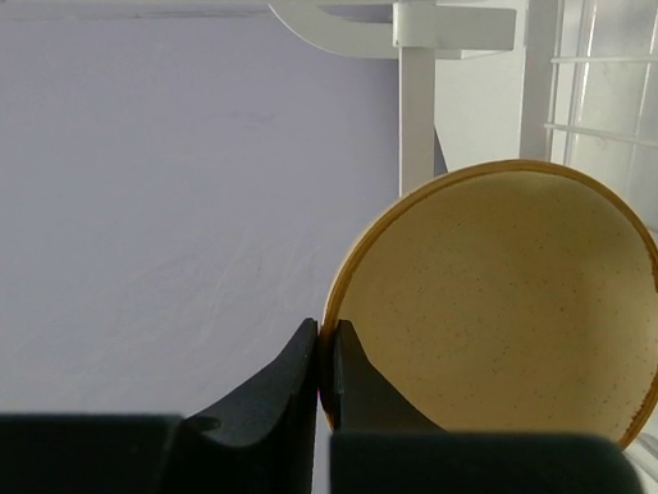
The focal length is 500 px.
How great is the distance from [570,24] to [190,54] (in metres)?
0.359

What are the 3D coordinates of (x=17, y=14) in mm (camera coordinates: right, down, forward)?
(-281, -209, 467)

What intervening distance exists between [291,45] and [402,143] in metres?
0.339

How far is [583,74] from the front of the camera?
0.242 meters

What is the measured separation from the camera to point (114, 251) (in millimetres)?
406

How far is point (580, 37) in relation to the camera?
0.763ft

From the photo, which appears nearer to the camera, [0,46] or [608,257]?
[608,257]

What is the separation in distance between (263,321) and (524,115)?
10.11 inches

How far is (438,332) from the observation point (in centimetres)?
15.5

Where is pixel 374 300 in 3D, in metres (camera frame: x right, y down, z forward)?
(0.013, 0.015, 0.145)

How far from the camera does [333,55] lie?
500 millimetres

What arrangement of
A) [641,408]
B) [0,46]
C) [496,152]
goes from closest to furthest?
[641,408] < [496,152] < [0,46]

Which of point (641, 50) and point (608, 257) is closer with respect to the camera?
point (608, 257)

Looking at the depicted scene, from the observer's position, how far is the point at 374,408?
0.109 ft

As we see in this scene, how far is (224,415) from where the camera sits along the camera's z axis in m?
0.073

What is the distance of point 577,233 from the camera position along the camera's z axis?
0.153 metres

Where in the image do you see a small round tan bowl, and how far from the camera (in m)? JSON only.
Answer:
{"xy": [507, 303], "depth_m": 0.158}

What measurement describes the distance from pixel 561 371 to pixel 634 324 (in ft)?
0.093
